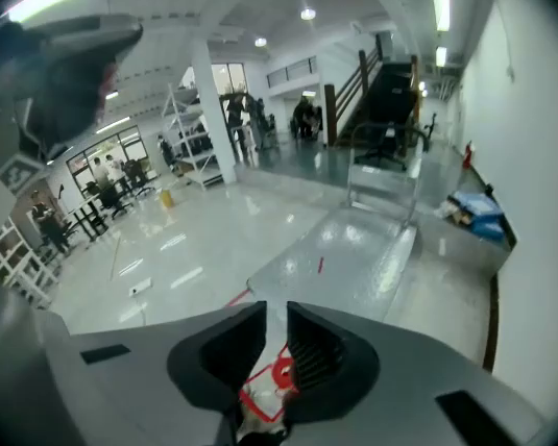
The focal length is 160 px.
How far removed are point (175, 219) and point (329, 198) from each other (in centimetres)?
202.0

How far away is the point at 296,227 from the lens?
1430mm

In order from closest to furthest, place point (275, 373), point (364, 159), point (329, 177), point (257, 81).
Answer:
point (275, 373), point (329, 177), point (364, 159), point (257, 81)

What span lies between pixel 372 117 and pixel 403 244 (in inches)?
52.21

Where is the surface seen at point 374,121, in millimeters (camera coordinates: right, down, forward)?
(996, -1059, 1345)

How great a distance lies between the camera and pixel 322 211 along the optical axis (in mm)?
1596

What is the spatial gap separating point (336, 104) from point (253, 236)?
3.111 m

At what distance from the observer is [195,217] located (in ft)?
6.374

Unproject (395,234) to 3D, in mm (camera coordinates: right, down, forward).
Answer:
(768, 75, 906)

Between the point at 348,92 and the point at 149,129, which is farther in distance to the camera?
the point at 149,129

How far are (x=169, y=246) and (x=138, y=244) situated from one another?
0.661 m

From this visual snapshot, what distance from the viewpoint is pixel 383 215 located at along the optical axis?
3.577ft

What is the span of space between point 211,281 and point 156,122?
6617mm

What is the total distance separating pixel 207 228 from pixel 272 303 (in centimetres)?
128.1

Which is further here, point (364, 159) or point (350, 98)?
point (350, 98)

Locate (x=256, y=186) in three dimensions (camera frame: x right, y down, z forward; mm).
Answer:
(-363, -588, 2461)

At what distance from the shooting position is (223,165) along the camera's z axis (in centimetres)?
266.2

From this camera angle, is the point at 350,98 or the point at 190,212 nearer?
the point at 190,212

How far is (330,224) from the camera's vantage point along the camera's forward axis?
1100mm

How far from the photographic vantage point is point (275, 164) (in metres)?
2.423

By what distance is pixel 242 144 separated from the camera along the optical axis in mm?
4500

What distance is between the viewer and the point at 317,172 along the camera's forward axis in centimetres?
181.5

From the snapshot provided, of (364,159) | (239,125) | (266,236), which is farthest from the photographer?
(239,125)
